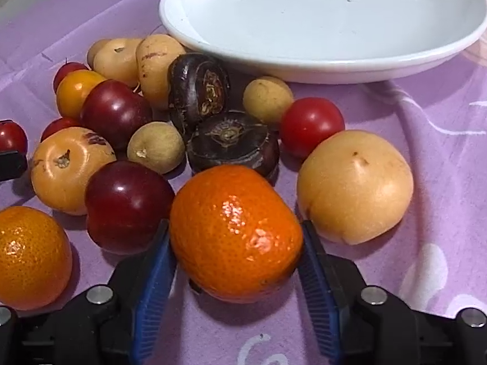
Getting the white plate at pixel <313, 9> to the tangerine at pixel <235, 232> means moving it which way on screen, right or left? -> left
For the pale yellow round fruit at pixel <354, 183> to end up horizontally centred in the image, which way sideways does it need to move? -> left
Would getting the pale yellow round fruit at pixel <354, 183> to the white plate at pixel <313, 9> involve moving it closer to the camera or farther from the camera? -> farther
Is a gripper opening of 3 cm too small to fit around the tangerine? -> yes
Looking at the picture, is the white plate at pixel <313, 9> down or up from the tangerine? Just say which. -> up
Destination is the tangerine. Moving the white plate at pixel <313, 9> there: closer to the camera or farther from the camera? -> closer
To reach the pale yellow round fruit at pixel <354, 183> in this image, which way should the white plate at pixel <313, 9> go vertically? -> down
